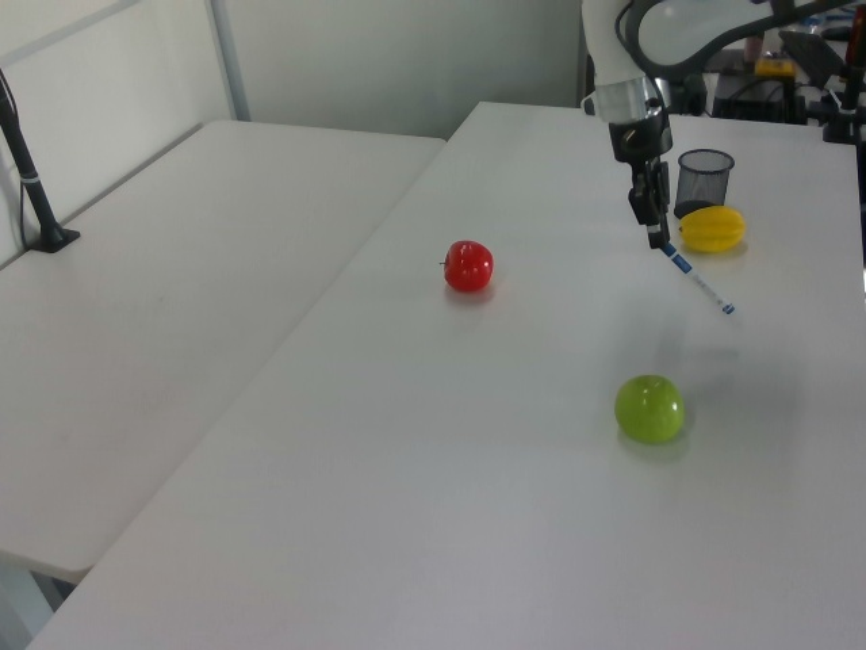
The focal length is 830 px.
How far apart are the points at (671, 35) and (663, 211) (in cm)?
29.3
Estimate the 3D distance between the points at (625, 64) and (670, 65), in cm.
11.4
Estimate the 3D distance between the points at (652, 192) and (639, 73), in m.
0.154
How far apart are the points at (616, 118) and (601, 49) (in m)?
0.085
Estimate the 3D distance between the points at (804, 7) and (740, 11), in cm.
5.9
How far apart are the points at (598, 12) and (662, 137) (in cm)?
17.2
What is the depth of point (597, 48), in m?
0.998
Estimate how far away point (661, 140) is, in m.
1.033
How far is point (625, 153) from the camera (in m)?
1.047
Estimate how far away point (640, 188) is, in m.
1.041
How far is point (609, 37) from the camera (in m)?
0.981
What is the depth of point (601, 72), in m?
1.014
